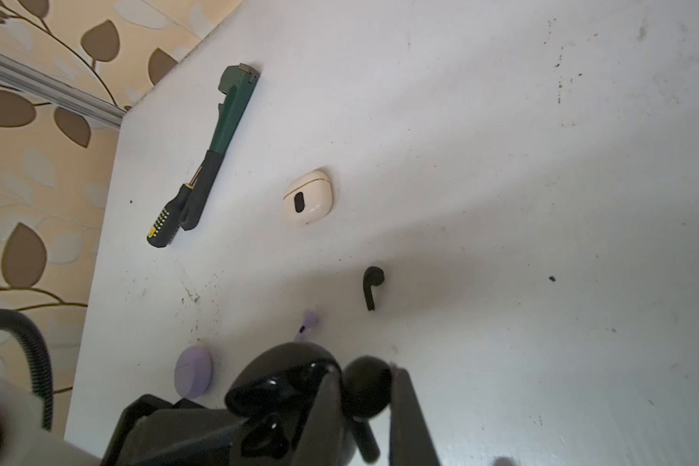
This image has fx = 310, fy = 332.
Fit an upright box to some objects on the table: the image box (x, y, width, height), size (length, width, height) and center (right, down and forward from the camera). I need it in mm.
- beige earbud case: [283, 170, 50, 56], [48, 41, 24], [-37, -30, 306] mm

